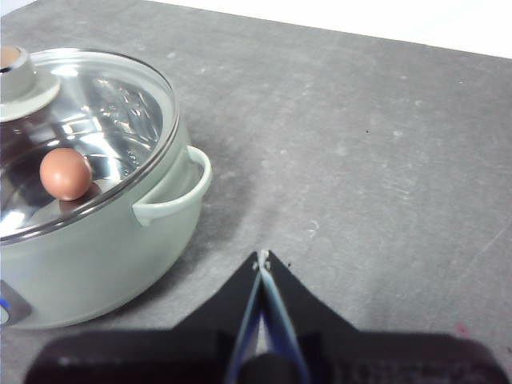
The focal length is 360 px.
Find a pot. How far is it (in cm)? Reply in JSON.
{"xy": [97, 239], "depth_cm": 24.4}
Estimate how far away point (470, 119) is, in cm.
50.3
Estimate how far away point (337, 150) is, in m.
0.465
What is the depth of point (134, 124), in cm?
37.5
